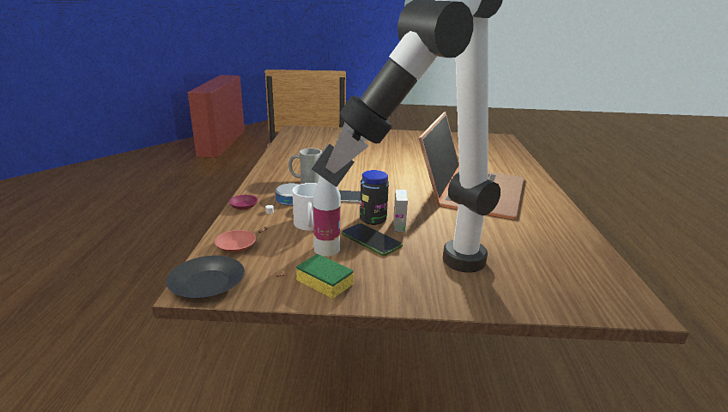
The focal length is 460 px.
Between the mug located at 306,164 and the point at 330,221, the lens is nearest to the point at 330,221.
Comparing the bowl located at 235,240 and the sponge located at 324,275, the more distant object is the bowl.
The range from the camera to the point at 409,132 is 1957 mm.
